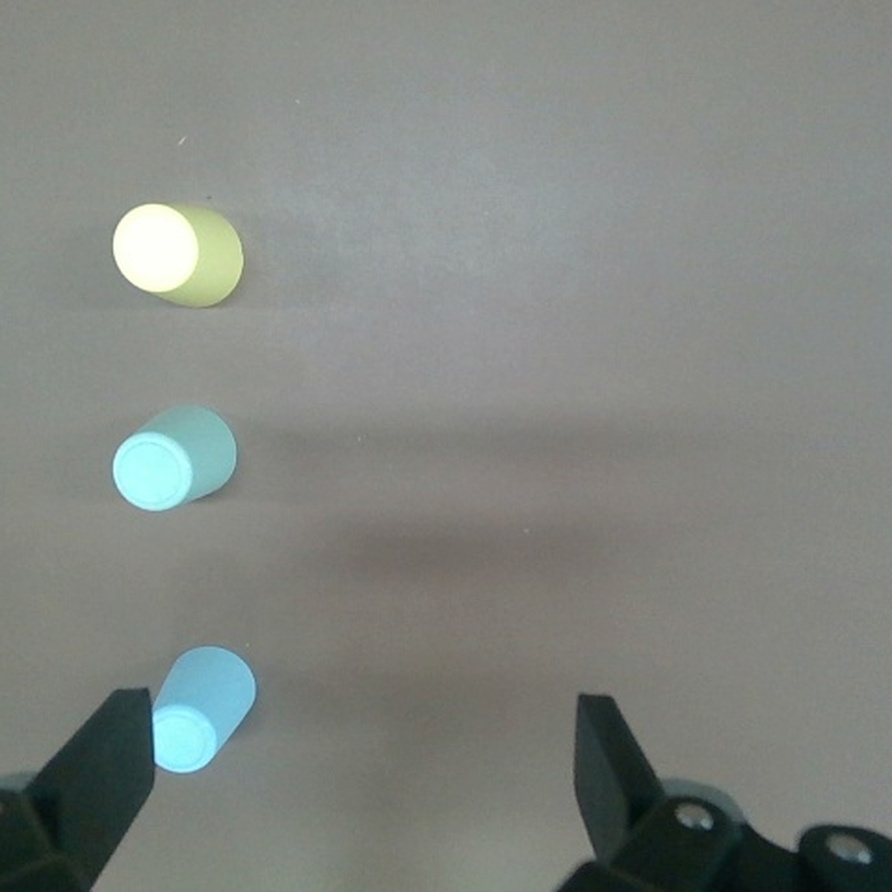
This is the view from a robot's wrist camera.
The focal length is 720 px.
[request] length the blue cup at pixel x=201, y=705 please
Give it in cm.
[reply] 10.7 centimeters
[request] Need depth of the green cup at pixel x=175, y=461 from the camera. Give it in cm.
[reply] 48.2 centimeters
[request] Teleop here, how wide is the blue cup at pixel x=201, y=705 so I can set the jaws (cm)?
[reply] 6.4 centimeters
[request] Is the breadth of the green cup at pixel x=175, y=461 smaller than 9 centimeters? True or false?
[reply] true
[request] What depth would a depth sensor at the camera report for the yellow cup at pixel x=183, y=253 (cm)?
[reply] 47.2 centimeters
